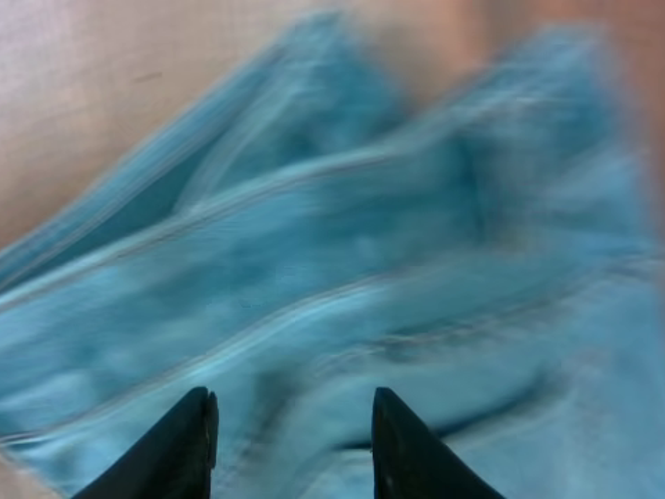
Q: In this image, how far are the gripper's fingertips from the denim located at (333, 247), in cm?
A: 8.3 centimeters
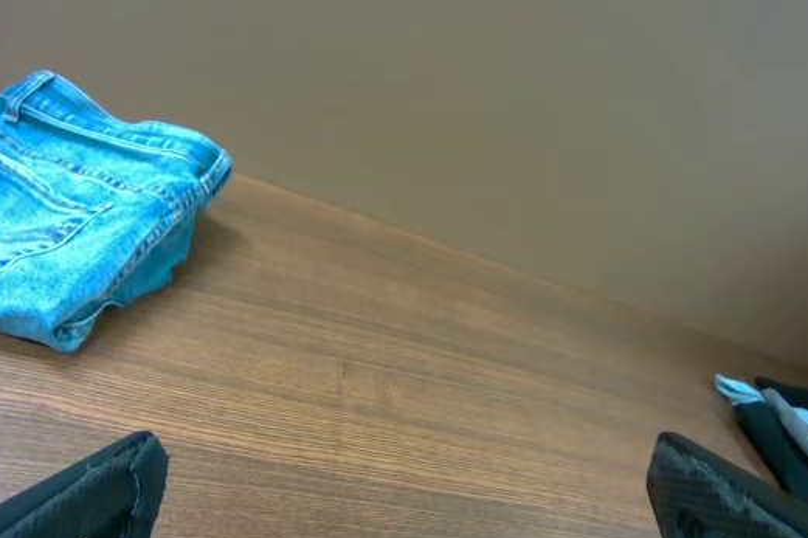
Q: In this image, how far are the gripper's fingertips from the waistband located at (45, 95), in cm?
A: 43.7 centimeters
